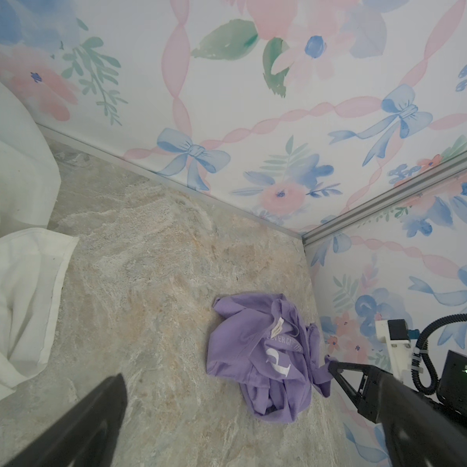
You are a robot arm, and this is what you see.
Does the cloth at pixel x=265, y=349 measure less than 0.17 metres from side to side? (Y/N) N.
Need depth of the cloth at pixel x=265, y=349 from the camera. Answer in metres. 0.460 metres.
